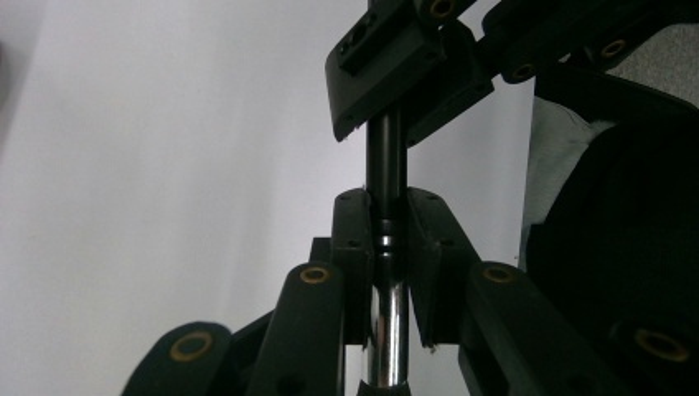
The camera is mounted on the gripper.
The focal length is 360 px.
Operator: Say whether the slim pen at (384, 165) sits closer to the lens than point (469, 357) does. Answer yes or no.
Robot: no
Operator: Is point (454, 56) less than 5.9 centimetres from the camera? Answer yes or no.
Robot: no
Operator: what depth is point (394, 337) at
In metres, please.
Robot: about 0.093 metres
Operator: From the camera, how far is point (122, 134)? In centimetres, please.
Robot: about 19.8 centimetres
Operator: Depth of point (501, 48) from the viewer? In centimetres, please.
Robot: about 9.5 centimetres
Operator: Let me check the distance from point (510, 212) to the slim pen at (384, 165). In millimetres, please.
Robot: about 141 millimetres
